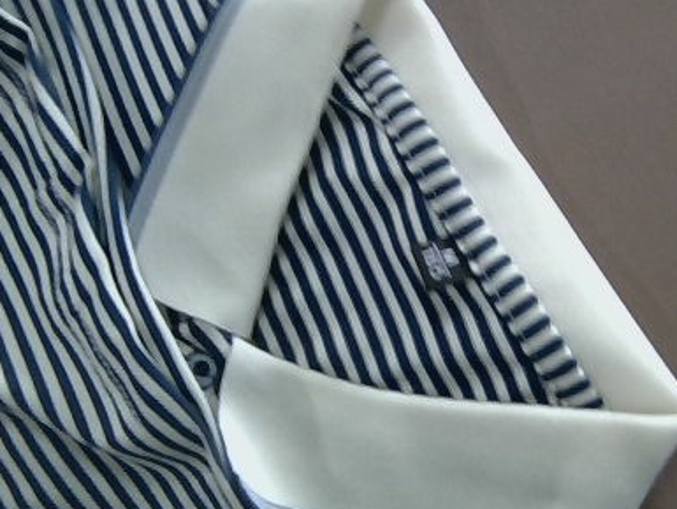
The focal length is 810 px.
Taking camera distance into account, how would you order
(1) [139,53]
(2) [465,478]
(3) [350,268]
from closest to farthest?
(2) [465,478] → (3) [350,268] → (1) [139,53]

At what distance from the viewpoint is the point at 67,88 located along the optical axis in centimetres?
26.1

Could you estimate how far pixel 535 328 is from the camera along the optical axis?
0.717 ft

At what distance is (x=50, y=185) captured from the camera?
257 millimetres

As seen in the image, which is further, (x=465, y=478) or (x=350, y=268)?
(x=350, y=268)

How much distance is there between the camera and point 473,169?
0.23 m

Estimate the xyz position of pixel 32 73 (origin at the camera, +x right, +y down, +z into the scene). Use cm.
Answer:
(-9.3, -5.5, 26.4)

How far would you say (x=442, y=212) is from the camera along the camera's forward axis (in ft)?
0.76

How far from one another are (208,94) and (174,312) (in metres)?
0.07

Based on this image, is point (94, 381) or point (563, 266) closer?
point (563, 266)

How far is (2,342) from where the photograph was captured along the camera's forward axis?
9.86 inches

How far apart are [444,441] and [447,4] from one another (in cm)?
12.8

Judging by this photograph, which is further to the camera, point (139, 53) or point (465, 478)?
point (139, 53)

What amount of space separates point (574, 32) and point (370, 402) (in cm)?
12.3

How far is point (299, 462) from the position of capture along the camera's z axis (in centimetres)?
22.7

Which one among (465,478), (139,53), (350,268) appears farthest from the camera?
(139,53)

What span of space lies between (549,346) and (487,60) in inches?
3.40

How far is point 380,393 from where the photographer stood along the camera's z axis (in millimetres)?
226

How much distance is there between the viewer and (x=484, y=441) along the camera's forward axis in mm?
216

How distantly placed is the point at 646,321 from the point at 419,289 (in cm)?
6.4

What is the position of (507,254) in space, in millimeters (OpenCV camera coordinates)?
(47, 0, 225)

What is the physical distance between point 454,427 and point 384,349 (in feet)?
0.10

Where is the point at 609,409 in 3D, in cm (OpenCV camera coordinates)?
(7.3, 4.2, 21.1)
